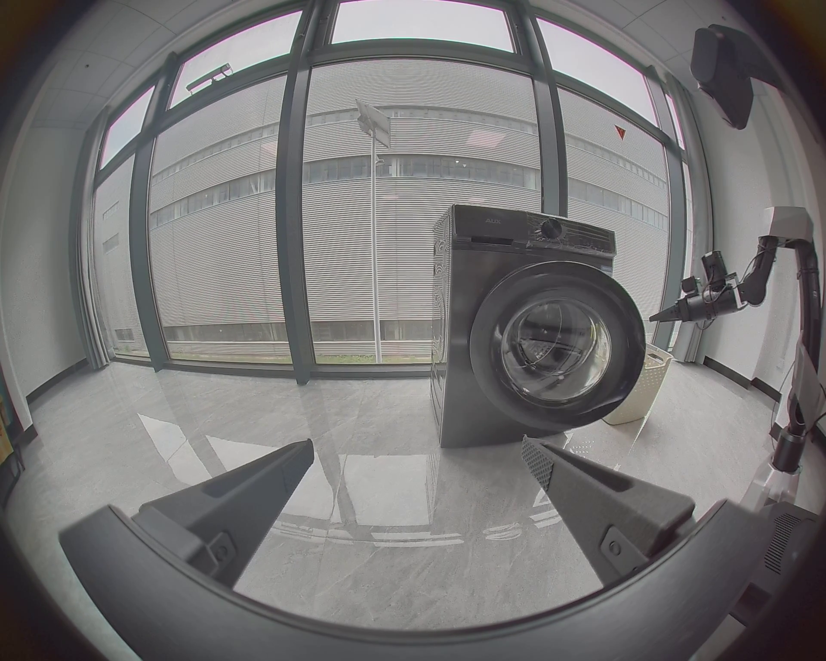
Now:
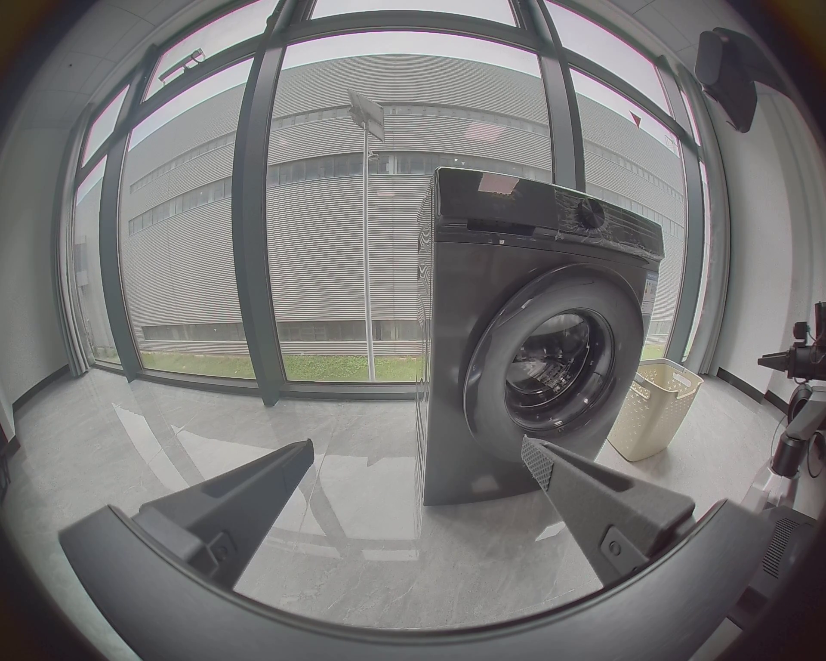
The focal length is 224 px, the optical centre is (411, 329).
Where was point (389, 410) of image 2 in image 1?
[406, 385]
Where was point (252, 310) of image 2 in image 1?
[292, 299]
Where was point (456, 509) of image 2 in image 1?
[466, 452]
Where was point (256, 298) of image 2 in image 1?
[295, 291]
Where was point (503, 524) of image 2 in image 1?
[504, 462]
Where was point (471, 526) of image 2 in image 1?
[479, 463]
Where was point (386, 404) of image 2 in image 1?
[404, 381]
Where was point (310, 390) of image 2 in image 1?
[338, 370]
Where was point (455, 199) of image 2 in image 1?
[464, 224]
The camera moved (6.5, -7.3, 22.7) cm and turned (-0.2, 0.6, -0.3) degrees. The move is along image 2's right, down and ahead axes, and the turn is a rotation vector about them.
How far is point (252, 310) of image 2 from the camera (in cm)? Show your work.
Match in image 1: (292, 299)
Lens distortion: too large to triangulate
Estimated depth ≈ 85.4 cm
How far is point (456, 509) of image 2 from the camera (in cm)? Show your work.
Match in image 1: (466, 452)
Lens distortion: too large to triangulate
Estimated depth ≈ 54.7 cm
